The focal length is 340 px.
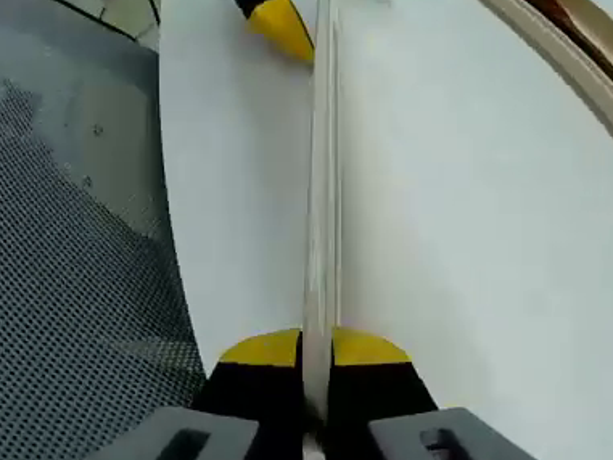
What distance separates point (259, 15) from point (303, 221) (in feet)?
0.381

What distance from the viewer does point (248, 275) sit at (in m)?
0.179

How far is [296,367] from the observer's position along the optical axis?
0.090 metres

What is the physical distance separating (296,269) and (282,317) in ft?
0.083

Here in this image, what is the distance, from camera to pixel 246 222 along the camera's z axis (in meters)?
0.189

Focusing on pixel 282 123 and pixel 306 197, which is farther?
pixel 282 123

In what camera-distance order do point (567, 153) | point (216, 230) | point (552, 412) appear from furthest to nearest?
point (216, 230) > point (567, 153) > point (552, 412)

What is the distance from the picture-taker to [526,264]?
0.422 ft

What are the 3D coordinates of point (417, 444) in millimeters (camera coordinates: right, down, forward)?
(22, 45, 57)

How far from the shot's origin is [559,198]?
0.128 metres

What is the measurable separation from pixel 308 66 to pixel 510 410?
22.9cm

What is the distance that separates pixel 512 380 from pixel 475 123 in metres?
0.127

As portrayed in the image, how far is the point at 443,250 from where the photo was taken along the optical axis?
5.75 inches

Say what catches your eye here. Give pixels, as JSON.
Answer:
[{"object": "case lid", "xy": [322, 188]}]

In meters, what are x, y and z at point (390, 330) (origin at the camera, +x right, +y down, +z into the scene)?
(0.037, 0.046, 0.145)

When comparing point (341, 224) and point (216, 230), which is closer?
point (341, 224)

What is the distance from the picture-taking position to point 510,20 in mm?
159

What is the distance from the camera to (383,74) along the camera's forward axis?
0.184 meters
